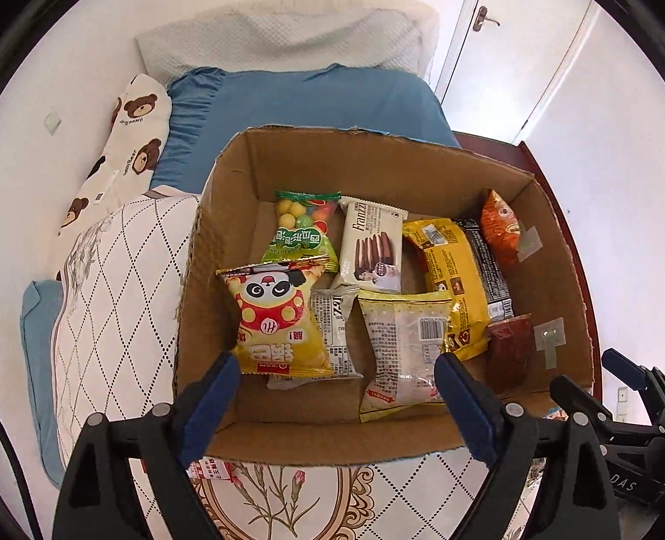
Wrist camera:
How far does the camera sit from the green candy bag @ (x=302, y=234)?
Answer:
The estimated depth of the green candy bag @ (x=302, y=234) from the camera is 245 mm.
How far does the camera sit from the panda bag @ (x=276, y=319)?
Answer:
The estimated depth of the panda bag @ (x=276, y=319) from the camera is 170 mm.
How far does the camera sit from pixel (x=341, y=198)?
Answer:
The estimated depth of pixel (x=341, y=198) from the camera is 282 mm.
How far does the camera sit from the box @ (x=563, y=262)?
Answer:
The estimated depth of the box @ (x=563, y=262) from the camera is 200 mm.
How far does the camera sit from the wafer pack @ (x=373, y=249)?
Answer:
The estimated depth of the wafer pack @ (x=373, y=249) from the camera is 253 mm.
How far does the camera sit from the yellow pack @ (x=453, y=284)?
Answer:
The estimated depth of the yellow pack @ (x=453, y=284) from the camera is 236 mm.
